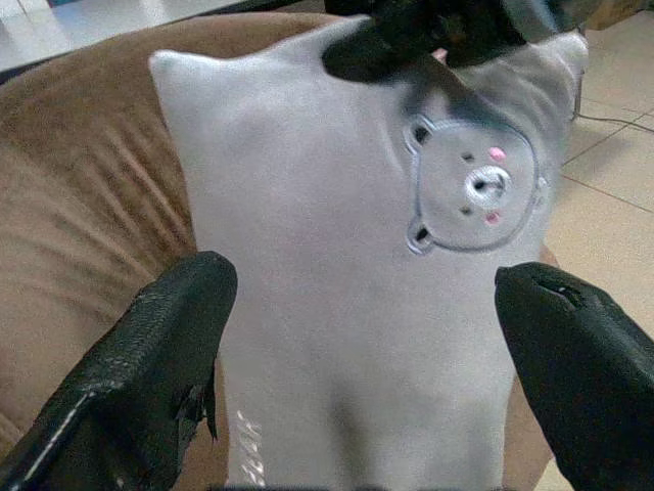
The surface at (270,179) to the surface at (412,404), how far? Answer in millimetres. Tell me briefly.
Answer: The surface at (270,179) and the surface at (412,404) are 161mm apart.
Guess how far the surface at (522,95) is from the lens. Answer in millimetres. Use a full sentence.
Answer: Relative to the camera, the surface at (522,95) sits at a depth of 239mm.
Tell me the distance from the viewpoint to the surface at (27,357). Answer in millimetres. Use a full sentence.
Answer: The range from the camera to the surface at (27,357) is 405mm.
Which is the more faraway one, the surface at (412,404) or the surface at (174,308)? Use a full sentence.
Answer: Of the surface at (412,404) and the surface at (174,308), the more distant from the viewpoint is the surface at (412,404).
